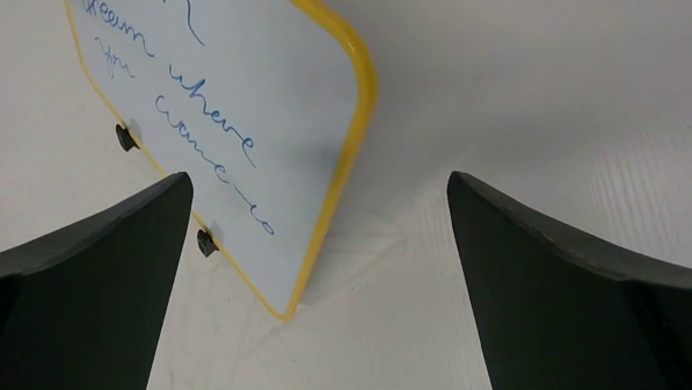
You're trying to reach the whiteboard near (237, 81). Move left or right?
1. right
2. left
2. left
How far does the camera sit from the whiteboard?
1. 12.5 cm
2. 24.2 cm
2. 24.2 cm
